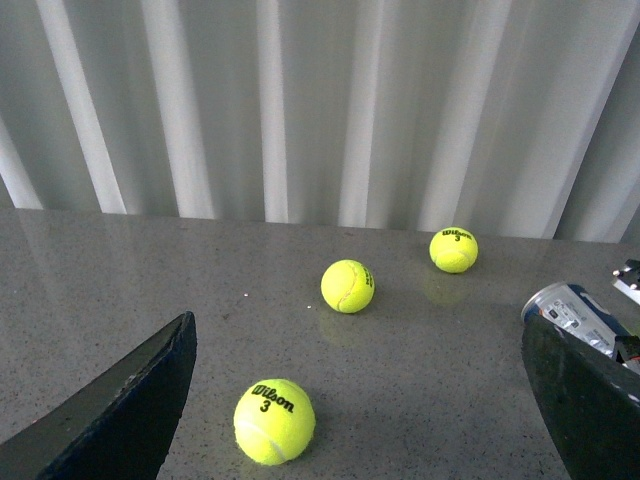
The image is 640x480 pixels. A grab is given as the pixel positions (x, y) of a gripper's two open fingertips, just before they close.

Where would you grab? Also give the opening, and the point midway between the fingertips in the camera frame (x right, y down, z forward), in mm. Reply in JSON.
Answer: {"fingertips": [[317, 278], [380, 295]], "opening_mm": 83, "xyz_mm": [36, 52, 505]}

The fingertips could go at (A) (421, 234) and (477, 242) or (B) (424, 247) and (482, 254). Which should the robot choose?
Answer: B

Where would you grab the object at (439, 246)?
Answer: [[425, 245], [482, 260]]

